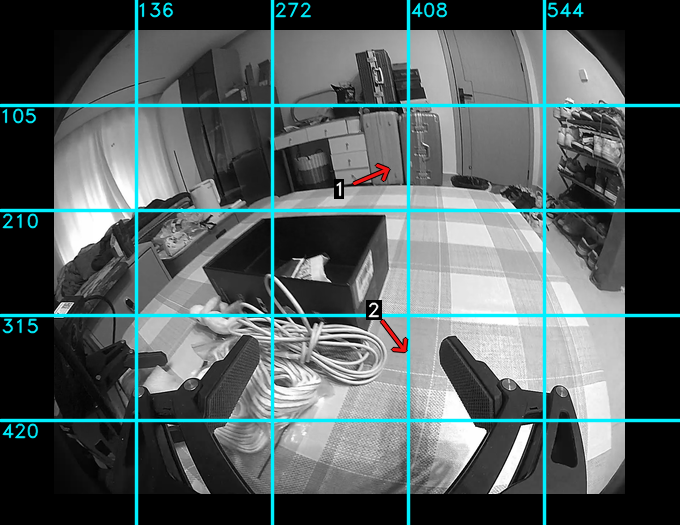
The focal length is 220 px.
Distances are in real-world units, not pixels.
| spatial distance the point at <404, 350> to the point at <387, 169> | 191.4 centimetres |
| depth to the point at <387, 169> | 176.9 centimetres |
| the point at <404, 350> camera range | 18.1 centimetres |
